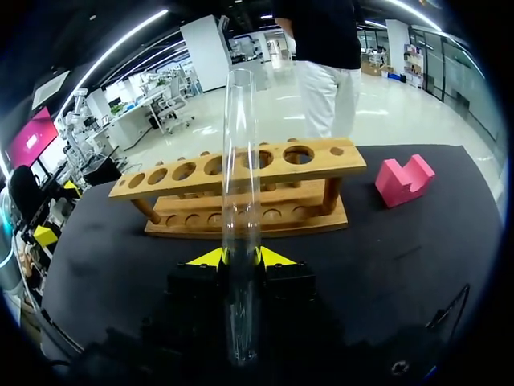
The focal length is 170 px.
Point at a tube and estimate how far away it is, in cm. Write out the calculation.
Position in the image: (242, 182)
Edge pixels: (222, 217), (259, 217)
Size in the image = 259 - 222 = 37 px
Real size ≈ 2.0 cm
Distance from the camera = focal length × real size / size in the image = 170 × 2.0 / 37 = 9.2 cm
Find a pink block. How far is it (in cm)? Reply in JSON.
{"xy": [389, 184], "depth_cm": 13.8}
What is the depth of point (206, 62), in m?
3.690
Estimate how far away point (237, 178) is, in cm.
9.2
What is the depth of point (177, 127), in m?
2.795
